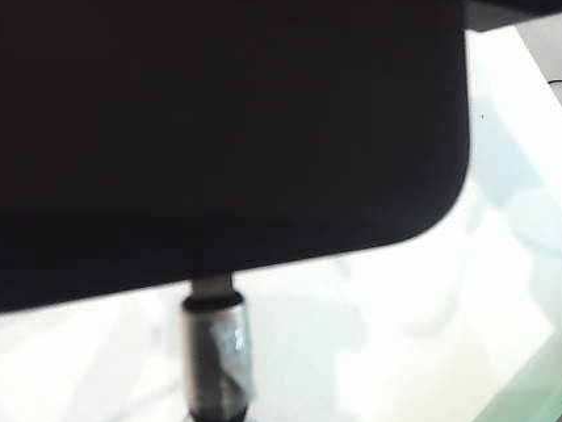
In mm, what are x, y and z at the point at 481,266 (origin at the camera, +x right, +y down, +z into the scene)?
(113, 31, 338)

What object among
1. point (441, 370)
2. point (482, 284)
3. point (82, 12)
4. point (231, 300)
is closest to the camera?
point (82, 12)

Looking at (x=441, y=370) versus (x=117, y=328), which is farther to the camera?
(x=441, y=370)

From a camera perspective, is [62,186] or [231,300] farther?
[231,300]

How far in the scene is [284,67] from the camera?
0.079 meters

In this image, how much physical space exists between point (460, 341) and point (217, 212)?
10.32 inches

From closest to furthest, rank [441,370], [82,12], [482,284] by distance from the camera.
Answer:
[82,12] < [441,370] < [482,284]

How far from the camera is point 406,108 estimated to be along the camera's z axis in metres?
0.085

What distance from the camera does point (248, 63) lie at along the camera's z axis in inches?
3.05

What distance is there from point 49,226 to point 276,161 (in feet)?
0.099

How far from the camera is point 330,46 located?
0.263 ft

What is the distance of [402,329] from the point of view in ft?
0.968

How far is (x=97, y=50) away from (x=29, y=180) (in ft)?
0.058

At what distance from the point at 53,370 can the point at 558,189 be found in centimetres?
33.0

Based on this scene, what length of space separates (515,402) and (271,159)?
0.290 metres

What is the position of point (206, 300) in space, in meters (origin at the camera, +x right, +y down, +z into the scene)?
(-0.012, 0.015, 0.097)

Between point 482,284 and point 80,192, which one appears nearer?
point 80,192

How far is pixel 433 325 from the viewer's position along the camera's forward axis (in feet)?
1.004

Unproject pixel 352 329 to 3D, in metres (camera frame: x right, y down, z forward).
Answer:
(0.034, 0.055, 0.280)

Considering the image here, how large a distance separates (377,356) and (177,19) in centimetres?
23.5

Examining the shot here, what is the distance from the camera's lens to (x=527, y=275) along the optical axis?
1.163ft

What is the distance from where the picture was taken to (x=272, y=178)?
0.266 feet

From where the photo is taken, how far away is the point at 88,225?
0.075 m
